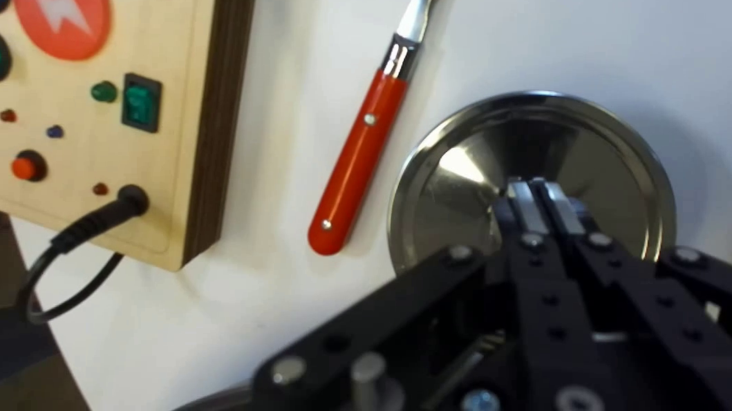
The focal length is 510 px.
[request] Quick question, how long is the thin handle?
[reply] ~8.4 centimetres.
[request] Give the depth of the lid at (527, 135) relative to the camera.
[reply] ~17.8 centimetres.
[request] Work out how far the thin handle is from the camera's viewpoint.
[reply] ~20.7 centimetres.
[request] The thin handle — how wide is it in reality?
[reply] ~1.6 centimetres.
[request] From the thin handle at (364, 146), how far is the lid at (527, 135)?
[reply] ~6.8 centimetres.
